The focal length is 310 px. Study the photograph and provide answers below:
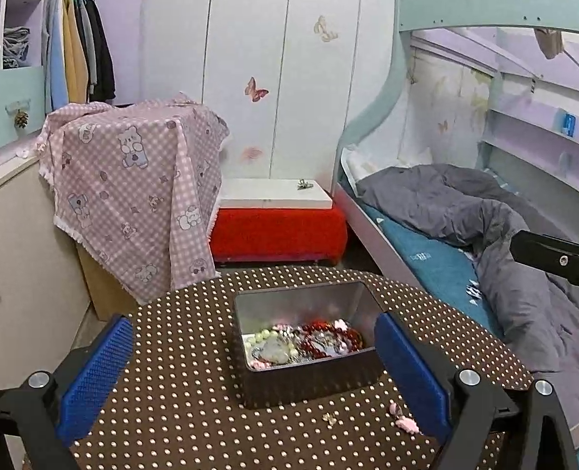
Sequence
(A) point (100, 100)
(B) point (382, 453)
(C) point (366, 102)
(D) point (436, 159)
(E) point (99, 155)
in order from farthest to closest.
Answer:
1. (D) point (436, 159)
2. (C) point (366, 102)
3. (A) point (100, 100)
4. (E) point (99, 155)
5. (B) point (382, 453)

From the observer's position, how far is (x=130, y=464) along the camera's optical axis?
0.561 feet

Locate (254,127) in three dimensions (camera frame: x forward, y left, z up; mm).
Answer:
(1556, 178, 575)

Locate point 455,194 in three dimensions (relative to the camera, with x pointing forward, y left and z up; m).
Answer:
(1.289, -0.790, 0.183)

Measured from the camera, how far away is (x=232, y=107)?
4.855 ft

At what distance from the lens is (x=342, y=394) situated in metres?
0.271

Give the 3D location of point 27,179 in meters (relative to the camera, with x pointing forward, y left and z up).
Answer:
(0.623, 0.736, 0.158)

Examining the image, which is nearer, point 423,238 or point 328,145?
point 423,238

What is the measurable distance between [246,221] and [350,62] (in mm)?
1036

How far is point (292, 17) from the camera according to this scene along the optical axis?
1.291 m

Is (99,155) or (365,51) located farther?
(365,51)

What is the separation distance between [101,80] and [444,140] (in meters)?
2.005

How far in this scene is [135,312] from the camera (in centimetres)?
32.3

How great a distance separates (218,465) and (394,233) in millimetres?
1142

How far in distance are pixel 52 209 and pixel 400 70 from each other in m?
1.817

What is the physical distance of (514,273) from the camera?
73.2 centimetres

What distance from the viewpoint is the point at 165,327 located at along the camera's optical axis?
12.41 inches

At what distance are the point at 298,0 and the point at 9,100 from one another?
1.391 metres

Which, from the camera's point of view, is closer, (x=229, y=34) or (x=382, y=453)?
(x=382, y=453)

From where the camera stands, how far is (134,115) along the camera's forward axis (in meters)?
0.873

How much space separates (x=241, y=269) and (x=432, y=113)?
150.2 centimetres

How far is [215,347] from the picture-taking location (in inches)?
12.00

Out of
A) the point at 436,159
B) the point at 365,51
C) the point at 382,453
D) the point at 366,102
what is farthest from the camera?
the point at 436,159
